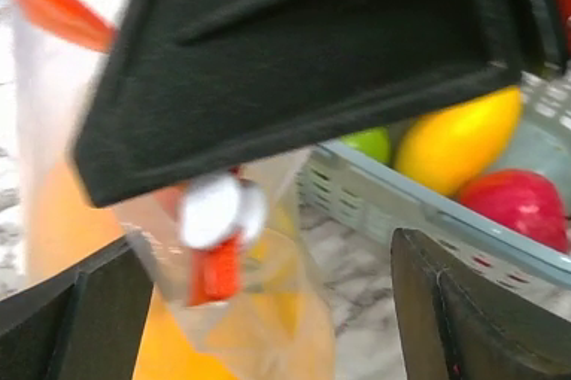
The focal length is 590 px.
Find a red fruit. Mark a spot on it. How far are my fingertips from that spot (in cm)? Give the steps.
Where the fingertips would meet: at (270, 243), depth ≈ 14.9 cm
Red fruit: at (521, 200), depth ≈ 37.4 cm
Forward = object depth - fingertip depth = 37.4 - 14.9 = 22.5 cm
Right of the fingertips ≈ 15.0 cm
Down from the fingertips ≈ 0.1 cm
Straight-line distance = √(forward² + right² + down²) = √(22.5² + 15.0² + 0.1²) = 27.0 cm
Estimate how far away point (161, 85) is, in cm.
10.3
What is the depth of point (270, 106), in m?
0.100
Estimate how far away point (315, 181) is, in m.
0.385
